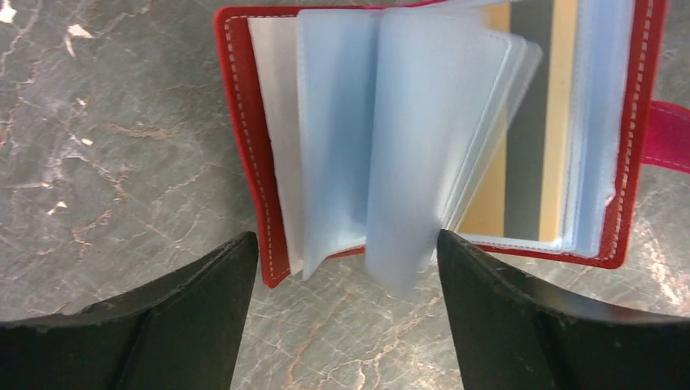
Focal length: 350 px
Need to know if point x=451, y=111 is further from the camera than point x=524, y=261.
no

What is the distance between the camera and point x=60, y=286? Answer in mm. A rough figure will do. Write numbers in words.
one hundred sixty-two millimetres

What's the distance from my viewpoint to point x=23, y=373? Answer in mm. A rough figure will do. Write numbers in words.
forty-six millimetres

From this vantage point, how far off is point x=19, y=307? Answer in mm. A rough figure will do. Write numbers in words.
one hundred sixty-three millimetres

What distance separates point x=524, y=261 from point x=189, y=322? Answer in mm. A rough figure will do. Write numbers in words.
one hundred fifty-nine millimetres

